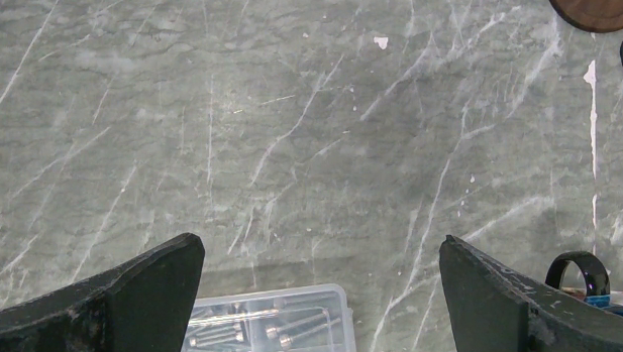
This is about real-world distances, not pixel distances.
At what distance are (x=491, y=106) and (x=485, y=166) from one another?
51 millimetres

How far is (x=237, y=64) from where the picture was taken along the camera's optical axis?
1.205 ft

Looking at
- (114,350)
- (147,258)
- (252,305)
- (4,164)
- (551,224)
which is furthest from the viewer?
(4,164)

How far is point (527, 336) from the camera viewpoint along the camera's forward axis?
0.259 ft

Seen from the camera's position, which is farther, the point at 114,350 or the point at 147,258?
the point at 147,258

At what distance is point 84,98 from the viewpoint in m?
0.37

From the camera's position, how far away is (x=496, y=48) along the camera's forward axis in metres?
0.36

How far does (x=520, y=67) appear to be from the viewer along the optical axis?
1.172ft

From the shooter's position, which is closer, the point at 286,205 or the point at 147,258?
the point at 147,258

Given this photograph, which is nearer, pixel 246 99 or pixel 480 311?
pixel 480 311

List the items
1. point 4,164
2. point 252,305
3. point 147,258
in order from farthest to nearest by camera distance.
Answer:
point 4,164
point 252,305
point 147,258

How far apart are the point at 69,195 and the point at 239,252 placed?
0.476 ft

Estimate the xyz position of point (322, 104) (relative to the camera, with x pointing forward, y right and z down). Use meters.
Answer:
(0.359, 0.010, -0.058)

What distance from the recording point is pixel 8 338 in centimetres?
6.4

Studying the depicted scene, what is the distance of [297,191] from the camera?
1.148 ft

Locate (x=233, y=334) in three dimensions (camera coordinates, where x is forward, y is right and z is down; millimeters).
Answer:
(311, -55, 113)

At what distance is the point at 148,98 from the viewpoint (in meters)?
0.37

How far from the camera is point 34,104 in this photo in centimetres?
36.9

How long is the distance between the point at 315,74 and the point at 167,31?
130 mm

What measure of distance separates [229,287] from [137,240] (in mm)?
82

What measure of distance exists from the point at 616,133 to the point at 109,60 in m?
0.42

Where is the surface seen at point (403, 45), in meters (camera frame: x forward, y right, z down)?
(0.364, 0.077, -0.109)

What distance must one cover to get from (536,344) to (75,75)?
1.296 feet
